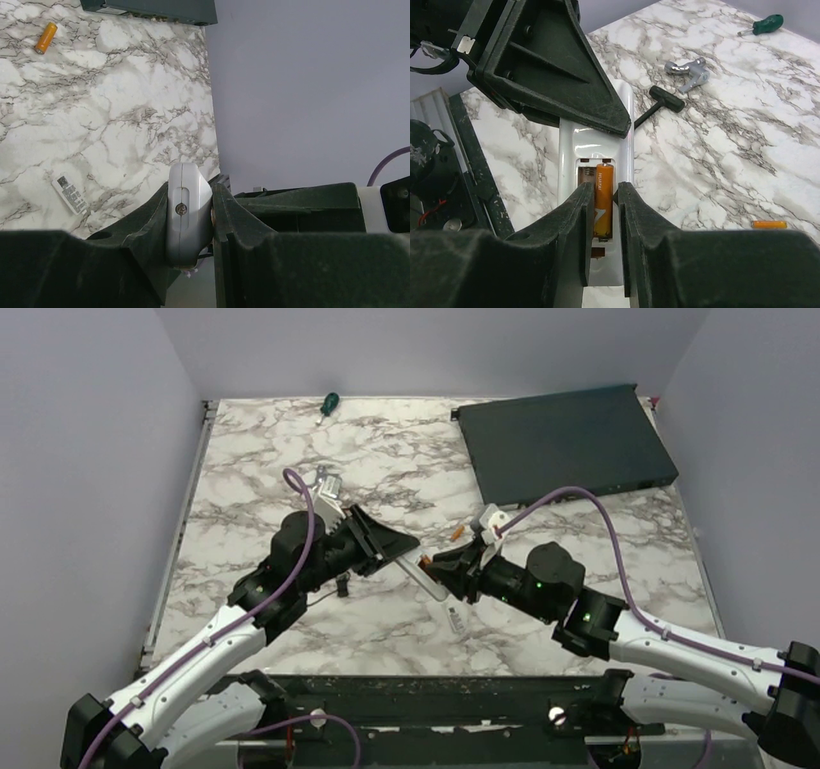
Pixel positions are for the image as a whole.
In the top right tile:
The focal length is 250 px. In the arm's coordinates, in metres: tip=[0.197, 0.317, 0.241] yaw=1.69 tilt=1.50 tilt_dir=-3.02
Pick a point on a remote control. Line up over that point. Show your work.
Remote control: pixel (578, 143)
Spot straight below the gripper: (606, 188)
Offset right in the picture ≈ -0.016 m
Offset up in the picture ≈ 0.027 m
Picture right, in the arm's axes = (cos(yaw), sin(yaw)) = (cos(1.69), sin(1.69)) = (-0.119, 0.993)
Picture up, in the arm's axes = (-sin(yaw), cos(yaw)) = (-0.993, -0.119)
Move = offset right × picture right + offset up × picture up = -0.016 × (-0.119, 0.993) + 0.027 × (-0.993, -0.119) = (-0.025, -0.019) m
Goal = tip + move = (0.197, 0.317) + (-0.025, -0.019) = (0.172, 0.298) m
Distance to move = √((-0.025)² + (-0.019)²) = 0.031 m
Lined up before the move (within 0.02 m)? 0.031 ≥ 0.02, so no
